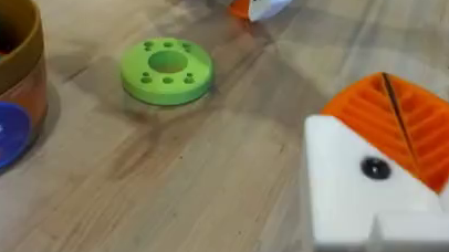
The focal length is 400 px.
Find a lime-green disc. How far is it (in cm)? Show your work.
Position in the image: (167, 63)
Opposite edges: (122, 71), (212, 71)
Apparent size = 212 − 122 = 90 px
Real size ≈ 8.4 cm
Depth = focal length × real size / apparent size = 400 × 8.4 / 90 = 37.3 cm
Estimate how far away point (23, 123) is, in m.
0.287
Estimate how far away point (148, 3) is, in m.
0.512
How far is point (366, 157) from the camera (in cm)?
11.6
